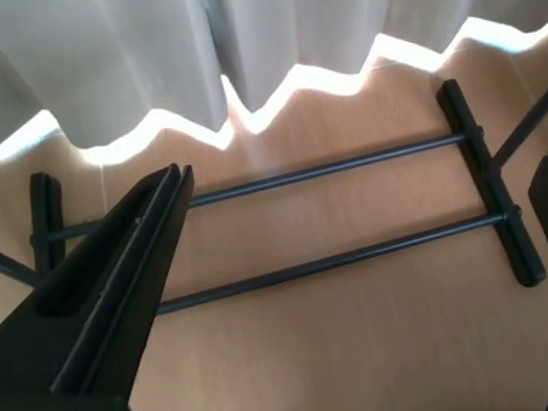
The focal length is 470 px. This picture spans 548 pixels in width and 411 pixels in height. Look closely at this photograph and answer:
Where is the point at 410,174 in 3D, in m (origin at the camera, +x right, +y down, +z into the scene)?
(0.247, -0.057, 0.816)

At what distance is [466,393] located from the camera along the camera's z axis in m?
0.67

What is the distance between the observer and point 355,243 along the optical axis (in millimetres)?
774

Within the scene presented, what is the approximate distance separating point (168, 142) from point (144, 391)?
0.43 meters

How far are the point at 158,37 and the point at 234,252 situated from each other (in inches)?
13.78

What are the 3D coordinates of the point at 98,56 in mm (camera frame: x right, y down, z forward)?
(-255, -220, 708)

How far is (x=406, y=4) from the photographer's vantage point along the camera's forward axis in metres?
0.79

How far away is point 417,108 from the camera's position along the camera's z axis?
87.3 centimetres

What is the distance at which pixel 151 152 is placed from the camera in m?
0.88

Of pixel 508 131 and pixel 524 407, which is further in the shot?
pixel 508 131

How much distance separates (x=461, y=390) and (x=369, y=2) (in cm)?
61.8

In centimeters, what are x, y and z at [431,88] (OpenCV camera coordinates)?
(31.4, -23.3, 88.9)

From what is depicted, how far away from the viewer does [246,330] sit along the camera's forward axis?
2.391 ft

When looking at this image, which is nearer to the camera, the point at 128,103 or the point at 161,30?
the point at 161,30

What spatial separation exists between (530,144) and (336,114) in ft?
1.22

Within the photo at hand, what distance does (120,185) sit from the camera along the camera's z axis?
0.85m

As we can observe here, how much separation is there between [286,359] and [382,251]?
0.744 feet

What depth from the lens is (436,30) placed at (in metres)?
0.81

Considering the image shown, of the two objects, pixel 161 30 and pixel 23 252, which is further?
pixel 23 252

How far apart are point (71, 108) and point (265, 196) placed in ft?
1.10

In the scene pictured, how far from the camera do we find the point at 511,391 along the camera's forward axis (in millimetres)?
661
